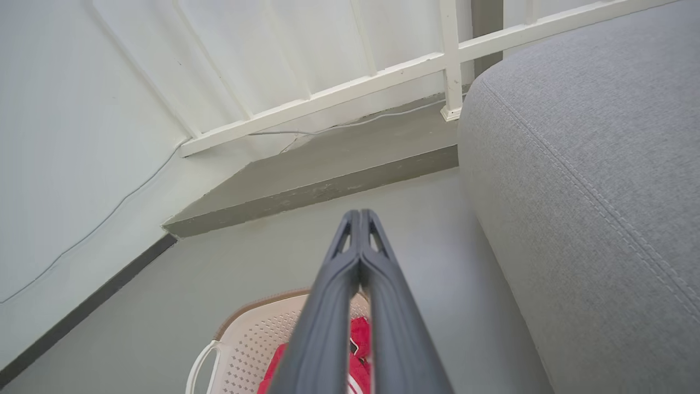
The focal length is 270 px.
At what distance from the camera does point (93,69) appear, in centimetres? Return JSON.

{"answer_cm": 68.0}

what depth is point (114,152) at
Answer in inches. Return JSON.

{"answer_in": 30.2}

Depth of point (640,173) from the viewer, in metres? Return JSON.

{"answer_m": 0.196}

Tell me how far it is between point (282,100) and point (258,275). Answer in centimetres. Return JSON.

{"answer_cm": 64.5}

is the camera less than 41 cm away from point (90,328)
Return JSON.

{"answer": false}

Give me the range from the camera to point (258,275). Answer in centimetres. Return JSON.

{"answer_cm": 71.0}

